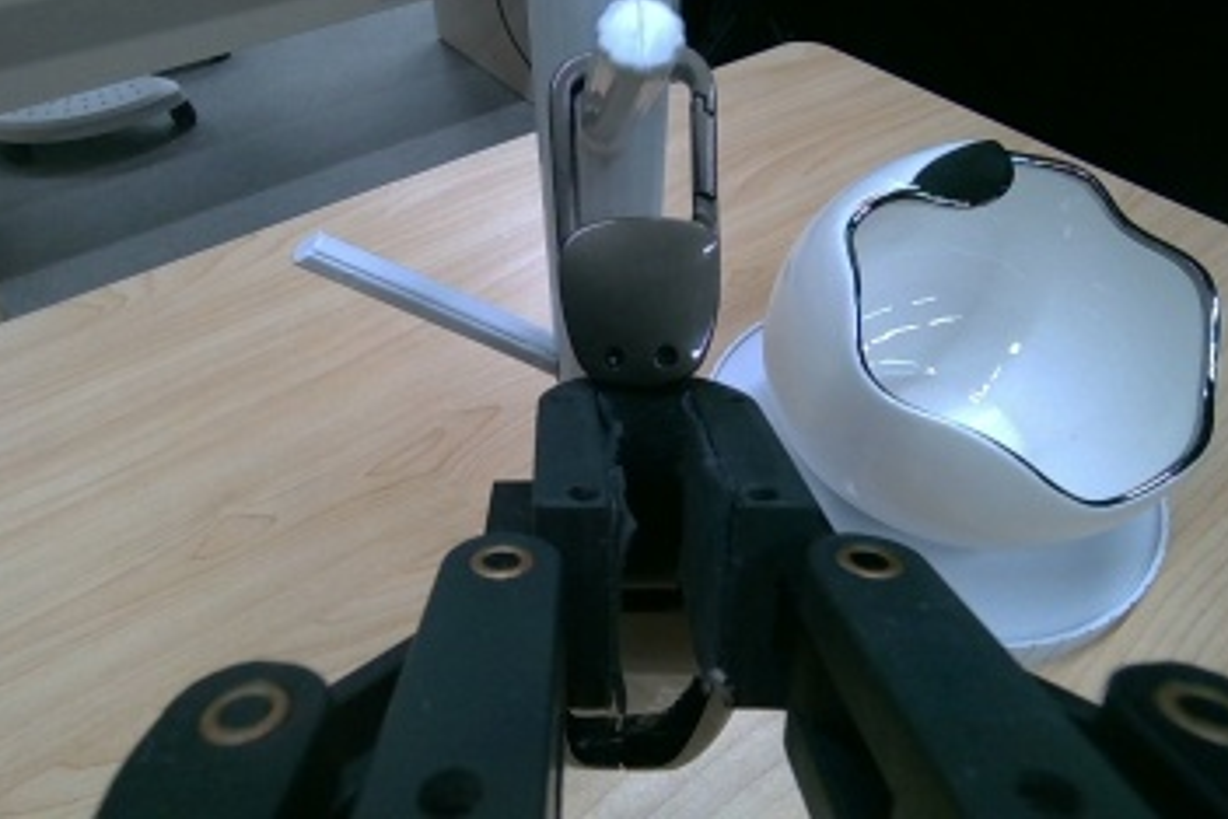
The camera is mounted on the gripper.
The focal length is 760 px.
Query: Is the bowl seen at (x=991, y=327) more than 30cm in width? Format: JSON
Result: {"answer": false}
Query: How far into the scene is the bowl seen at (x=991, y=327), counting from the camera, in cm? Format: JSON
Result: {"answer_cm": 28.5}
